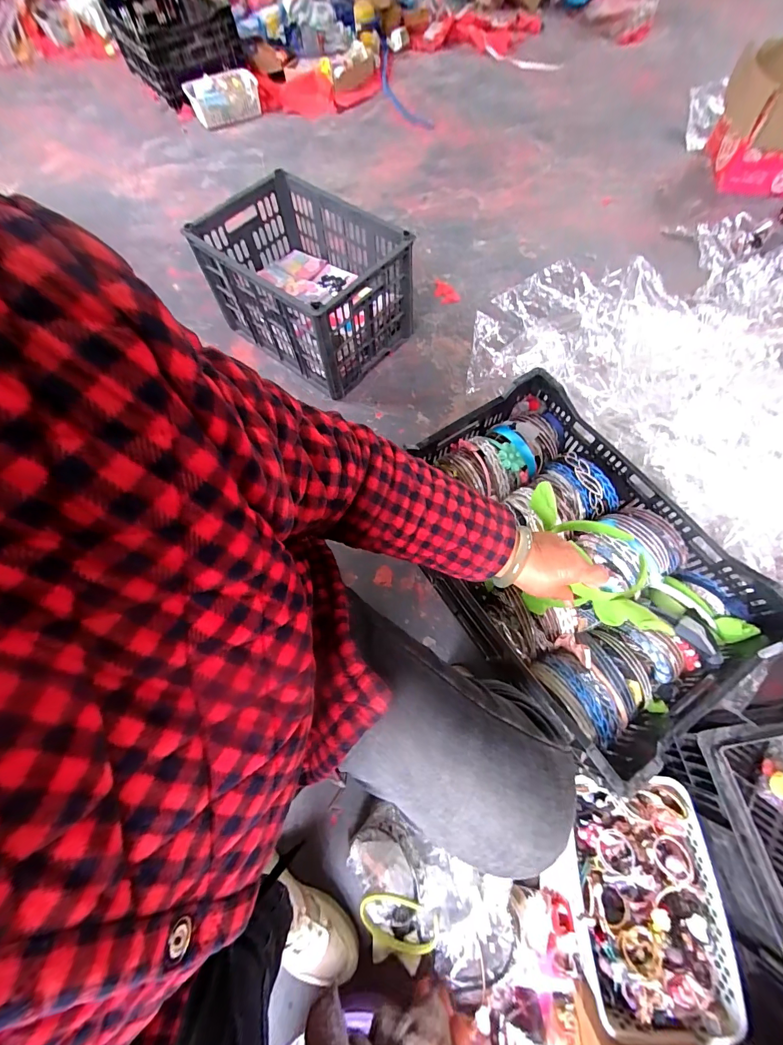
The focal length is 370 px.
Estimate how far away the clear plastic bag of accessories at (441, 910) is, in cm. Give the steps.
Edges: (348, 849), (513, 955)
Real size ≈ 29.5 cm
Size in the image = √((513 - 348)² + (955 - 849)²) = 196 px
Depth = focal length · real size / size in the image = 370 · 29.5 / 196 = 55.7 cm
